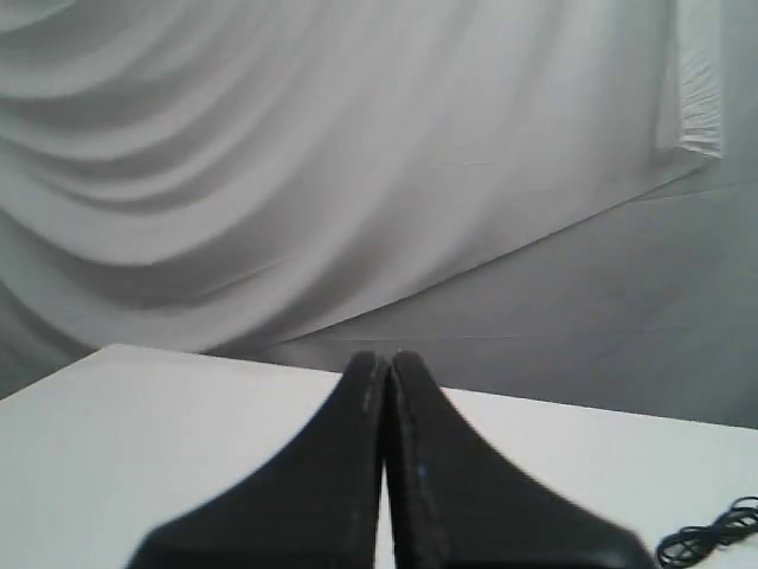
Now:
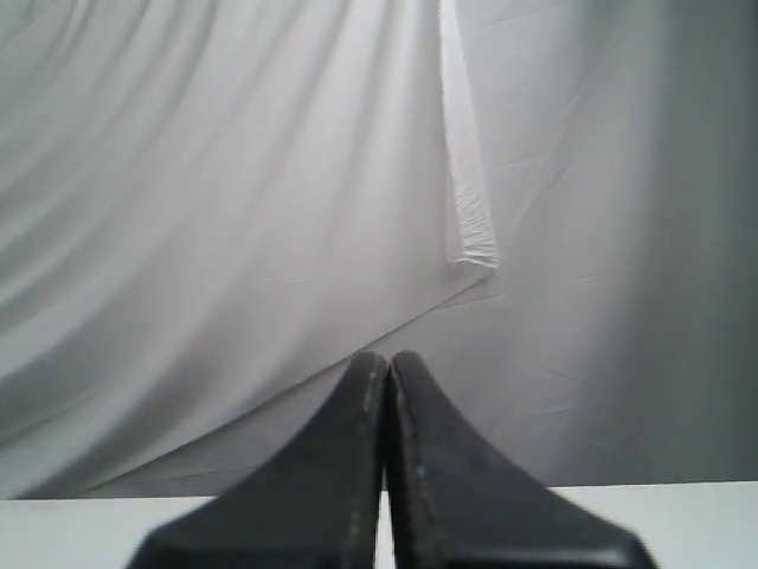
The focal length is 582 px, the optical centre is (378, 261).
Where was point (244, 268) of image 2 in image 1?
[420, 148]
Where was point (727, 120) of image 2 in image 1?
out of view
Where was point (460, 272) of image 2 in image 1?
[672, 159]
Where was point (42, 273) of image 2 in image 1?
[231, 147]
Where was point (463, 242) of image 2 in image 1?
[682, 124]
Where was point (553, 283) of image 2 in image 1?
out of view
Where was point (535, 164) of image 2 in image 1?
out of view
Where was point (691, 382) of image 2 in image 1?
out of view
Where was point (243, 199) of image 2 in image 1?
[421, 72]
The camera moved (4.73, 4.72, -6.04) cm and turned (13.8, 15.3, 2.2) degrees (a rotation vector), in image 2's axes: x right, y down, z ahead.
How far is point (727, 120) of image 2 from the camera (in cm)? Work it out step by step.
In image 1: out of view, so can't triangulate
Estimated depth ≈ 105.1 cm
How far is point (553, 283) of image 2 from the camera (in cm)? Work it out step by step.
In image 1: out of view, so can't triangulate
Estimated depth ≈ 112.7 cm
